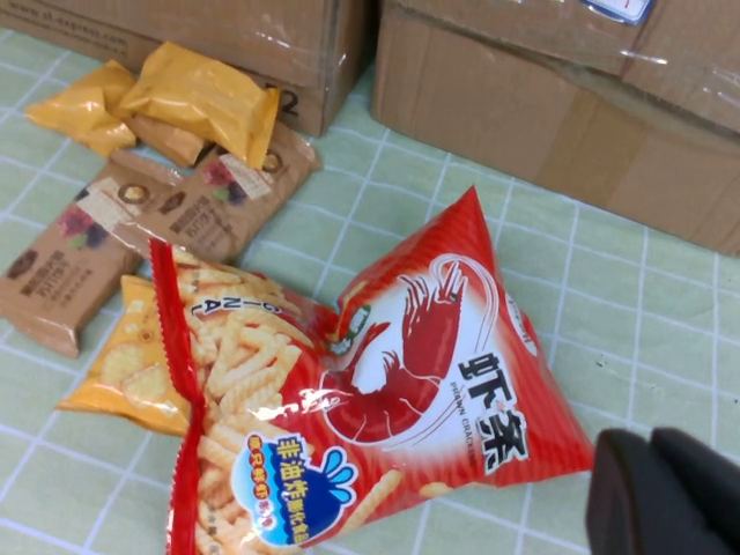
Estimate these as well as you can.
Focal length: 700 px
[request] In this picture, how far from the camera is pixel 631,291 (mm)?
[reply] Roughly 464 millimetres from the viewpoint.
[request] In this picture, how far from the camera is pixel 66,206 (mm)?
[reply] Roughly 439 millimetres from the viewpoint.
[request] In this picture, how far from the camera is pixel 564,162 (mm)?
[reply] Roughly 482 millimetres from the viewpoint.
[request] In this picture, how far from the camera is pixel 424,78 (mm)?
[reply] Roughly 472 millimetres from the viewpoint.
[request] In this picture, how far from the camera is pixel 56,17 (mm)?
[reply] Roughly 504 millimetres from the viewpoint.
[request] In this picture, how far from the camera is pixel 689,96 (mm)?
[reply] Roughly 398 millimetres from the viewpoint.
